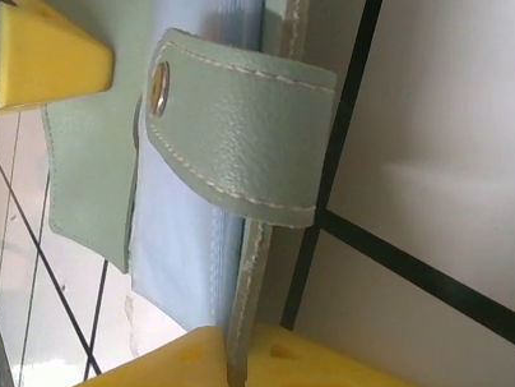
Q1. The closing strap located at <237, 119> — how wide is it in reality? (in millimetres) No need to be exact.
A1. 23mm

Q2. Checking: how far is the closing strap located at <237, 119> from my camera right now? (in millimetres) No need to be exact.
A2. 72mm

